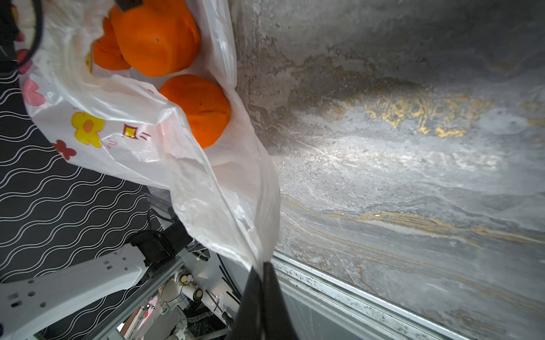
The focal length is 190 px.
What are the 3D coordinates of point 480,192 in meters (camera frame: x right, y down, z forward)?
(0.135, 0.015, 0.118)

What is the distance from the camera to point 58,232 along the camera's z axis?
53.0cm

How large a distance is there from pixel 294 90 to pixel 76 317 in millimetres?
844

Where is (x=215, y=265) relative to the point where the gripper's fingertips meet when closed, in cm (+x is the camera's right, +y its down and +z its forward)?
(-13.0, 19.2, 40.7)

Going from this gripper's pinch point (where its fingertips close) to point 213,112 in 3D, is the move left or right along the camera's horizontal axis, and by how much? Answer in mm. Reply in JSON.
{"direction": "left", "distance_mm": 52}

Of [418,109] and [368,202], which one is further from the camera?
[368,202]

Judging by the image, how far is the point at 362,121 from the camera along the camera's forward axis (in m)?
0.14

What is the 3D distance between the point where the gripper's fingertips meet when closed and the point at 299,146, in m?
0.12

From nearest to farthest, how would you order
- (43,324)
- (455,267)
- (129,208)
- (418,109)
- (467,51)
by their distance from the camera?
(467,51)
(418,109)
(455,267)
(43,324)
(129,208)

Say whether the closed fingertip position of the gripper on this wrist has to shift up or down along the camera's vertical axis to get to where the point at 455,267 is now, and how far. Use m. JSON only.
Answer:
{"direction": "down", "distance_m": 0.021}

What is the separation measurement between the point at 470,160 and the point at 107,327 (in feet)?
3.02

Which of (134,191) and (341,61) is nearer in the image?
(341,61)

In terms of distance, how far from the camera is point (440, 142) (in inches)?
4.71

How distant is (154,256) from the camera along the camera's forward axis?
0.41 m

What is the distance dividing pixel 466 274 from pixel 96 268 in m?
0.48

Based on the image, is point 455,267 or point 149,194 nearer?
point 455,267

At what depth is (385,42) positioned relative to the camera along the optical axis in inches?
4.56

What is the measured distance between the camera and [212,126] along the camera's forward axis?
0.20 metres

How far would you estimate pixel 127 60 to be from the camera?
17.3 centimetres

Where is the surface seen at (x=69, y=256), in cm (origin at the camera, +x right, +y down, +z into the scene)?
(-56.4, 24.4, 55.0)

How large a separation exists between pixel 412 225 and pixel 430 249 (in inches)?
0.87

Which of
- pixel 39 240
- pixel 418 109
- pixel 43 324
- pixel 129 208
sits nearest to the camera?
pixel 418 109

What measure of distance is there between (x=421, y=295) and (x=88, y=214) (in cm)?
78.7

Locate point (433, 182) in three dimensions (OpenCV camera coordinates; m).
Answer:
(0.117, 0.010, 0.131)

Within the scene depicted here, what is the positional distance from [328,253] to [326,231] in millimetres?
32

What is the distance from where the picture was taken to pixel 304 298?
29.1cm

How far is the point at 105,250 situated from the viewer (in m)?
0.61
